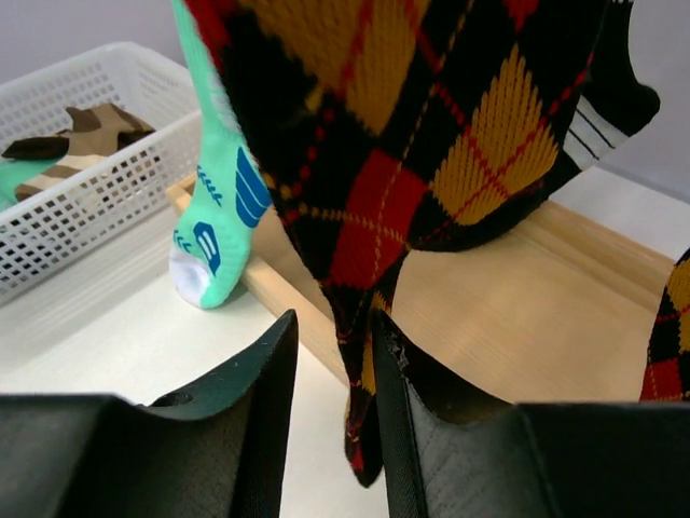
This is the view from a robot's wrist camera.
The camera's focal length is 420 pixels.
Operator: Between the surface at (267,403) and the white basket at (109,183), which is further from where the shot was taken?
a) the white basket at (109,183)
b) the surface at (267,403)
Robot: a
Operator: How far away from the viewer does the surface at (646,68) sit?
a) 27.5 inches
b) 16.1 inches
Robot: b
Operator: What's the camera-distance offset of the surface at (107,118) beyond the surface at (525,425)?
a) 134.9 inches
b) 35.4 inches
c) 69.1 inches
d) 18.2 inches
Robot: d
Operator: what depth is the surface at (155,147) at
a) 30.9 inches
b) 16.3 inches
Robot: b
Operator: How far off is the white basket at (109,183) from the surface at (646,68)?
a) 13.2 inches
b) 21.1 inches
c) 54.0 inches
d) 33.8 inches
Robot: b
